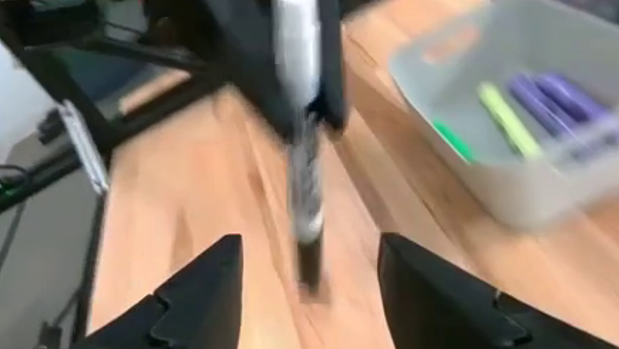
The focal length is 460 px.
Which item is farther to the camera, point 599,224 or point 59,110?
point 59,110

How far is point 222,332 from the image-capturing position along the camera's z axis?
80 mm

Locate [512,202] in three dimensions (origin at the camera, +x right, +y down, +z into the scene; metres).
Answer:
(0.137, 0.019, 0.325)

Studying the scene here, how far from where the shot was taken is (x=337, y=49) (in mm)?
129

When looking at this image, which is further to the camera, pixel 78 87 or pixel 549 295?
pixel 78 87

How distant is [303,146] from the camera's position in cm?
12.8

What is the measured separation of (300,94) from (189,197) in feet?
1.516

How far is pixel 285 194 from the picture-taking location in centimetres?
48.9

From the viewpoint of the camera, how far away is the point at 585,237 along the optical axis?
33.1 centimetres

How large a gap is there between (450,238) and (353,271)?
8.1 cm

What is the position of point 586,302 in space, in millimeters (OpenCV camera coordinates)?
(172, 80, 301)

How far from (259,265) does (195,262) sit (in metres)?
0.353

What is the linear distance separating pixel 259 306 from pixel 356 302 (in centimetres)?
8.8

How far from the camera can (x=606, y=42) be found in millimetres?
354

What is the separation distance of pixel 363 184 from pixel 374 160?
33 millimetres

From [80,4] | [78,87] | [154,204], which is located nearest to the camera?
[80,4]

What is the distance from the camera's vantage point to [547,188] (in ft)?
1.031

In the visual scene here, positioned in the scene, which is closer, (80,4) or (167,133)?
(80,4)

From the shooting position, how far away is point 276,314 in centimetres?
38.7

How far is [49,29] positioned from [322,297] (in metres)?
0.288

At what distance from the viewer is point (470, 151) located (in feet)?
1.359

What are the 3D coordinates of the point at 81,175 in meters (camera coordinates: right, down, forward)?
(-0.377, 0.002, 0.731)

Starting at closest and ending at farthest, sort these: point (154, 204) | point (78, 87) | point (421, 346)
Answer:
point (421, 346) < point (154, 204) < point (78, 87)
